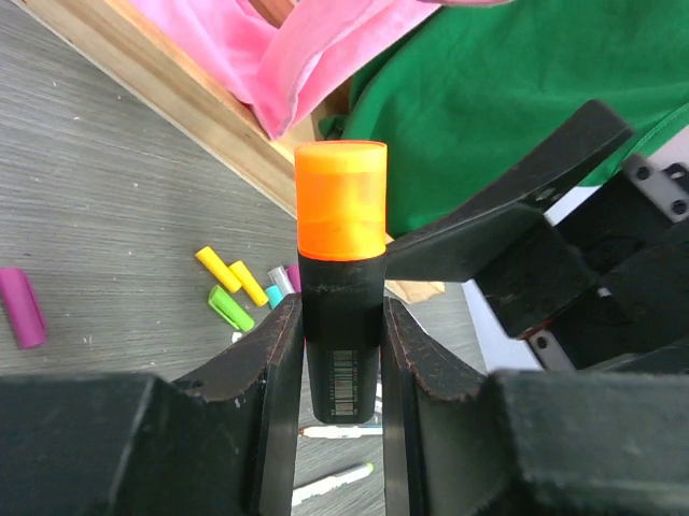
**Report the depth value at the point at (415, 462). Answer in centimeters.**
6.1 centimeters, roughly.

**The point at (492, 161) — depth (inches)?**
It's roughly 16.0 inches from the lens.

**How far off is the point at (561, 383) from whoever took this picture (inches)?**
That's 1.4 inches.

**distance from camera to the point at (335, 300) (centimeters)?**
About 13.0 centimeters from the camera.

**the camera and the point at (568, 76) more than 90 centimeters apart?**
no

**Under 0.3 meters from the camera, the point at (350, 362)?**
yes

